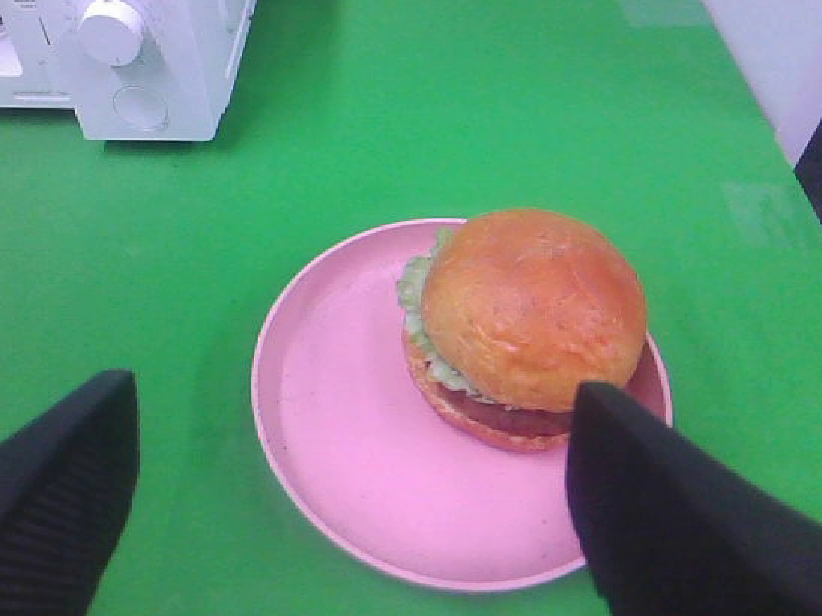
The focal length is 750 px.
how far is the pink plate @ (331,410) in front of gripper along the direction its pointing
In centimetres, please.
22.6 centimeters
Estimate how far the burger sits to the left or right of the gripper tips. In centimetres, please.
right 7.5 centimeters
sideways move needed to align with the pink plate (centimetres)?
left 1.0 centimeters
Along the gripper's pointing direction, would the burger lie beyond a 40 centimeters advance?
no
